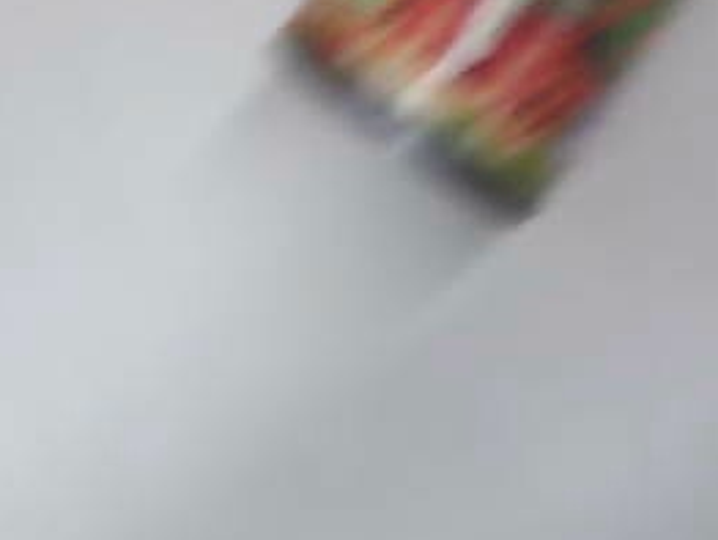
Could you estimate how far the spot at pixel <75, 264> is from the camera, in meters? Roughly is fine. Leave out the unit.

0.31

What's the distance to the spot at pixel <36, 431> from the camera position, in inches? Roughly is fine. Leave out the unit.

12

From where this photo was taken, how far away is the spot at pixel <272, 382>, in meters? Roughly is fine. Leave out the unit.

0.30

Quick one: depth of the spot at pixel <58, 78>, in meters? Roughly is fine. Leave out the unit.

0.31

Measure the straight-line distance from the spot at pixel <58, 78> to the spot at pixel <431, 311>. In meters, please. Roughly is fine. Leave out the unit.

0.11

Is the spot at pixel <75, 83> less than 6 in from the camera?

No.

